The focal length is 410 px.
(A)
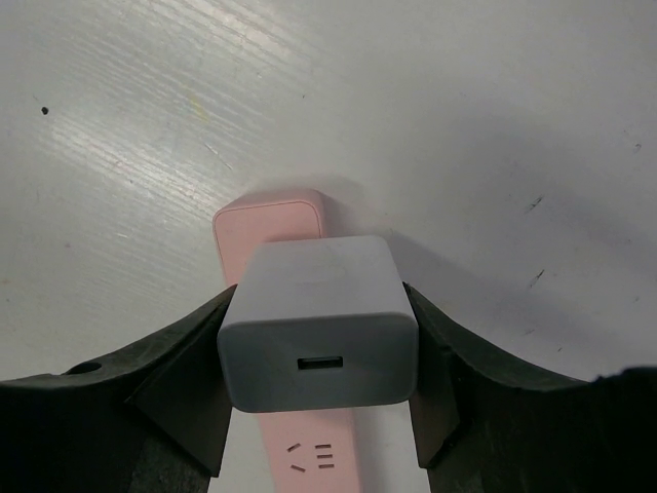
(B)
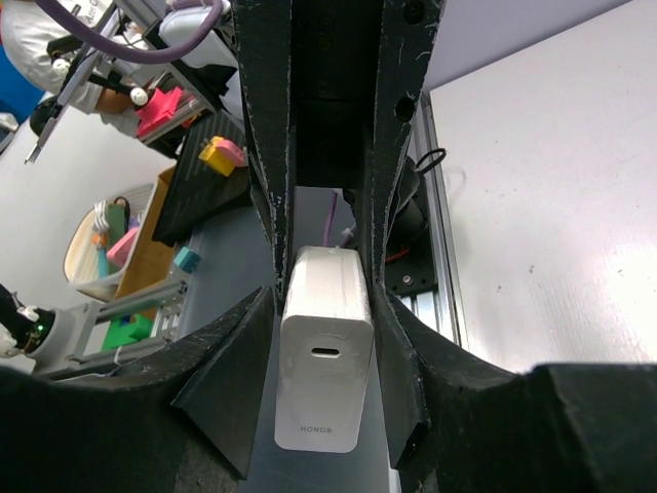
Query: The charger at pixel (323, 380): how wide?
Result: ~3.2 cm
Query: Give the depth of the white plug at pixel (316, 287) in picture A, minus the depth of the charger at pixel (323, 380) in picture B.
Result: -2.4 cm
